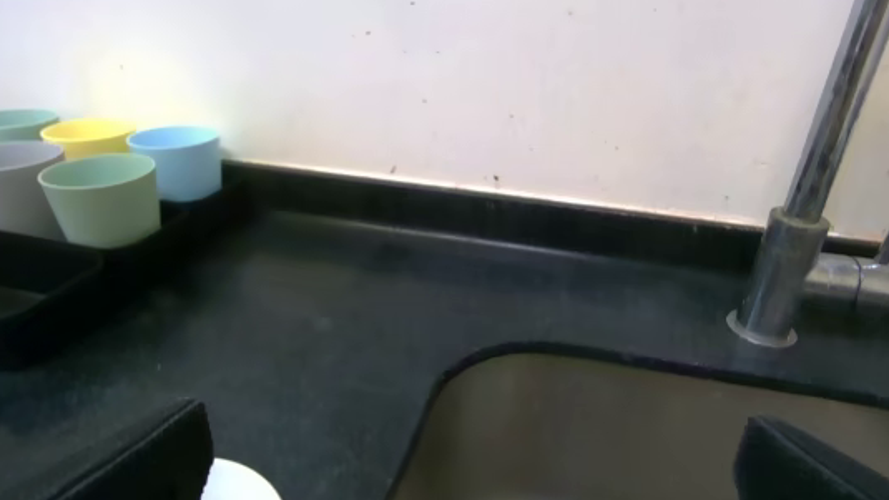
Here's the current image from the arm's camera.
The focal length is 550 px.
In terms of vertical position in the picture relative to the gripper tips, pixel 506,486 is further down.
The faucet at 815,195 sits 32.7 centimeters from the gripper's fingertips.
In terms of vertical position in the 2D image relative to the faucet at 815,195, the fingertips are further down.
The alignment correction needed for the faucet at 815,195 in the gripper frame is 20.6 centimeters to the right and 5.7 centimeters down.
